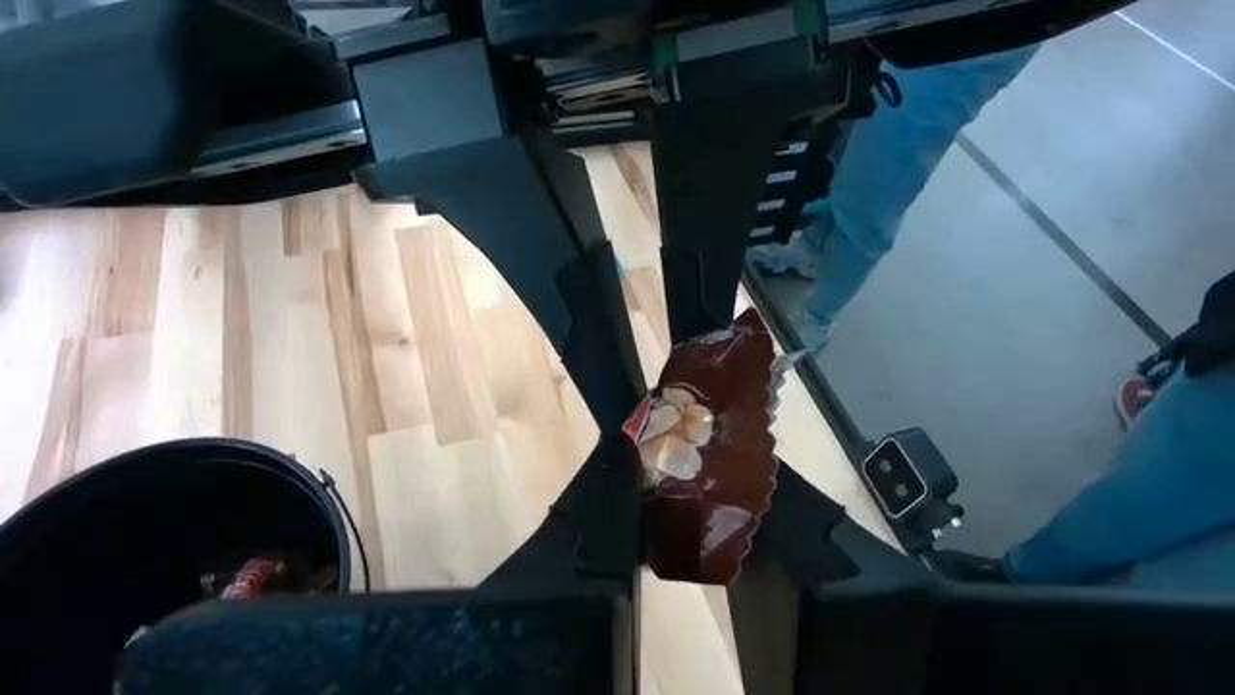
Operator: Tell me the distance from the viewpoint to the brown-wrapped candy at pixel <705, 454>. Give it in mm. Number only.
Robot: 87
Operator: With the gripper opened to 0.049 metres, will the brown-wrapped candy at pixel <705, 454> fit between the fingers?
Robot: Yes.
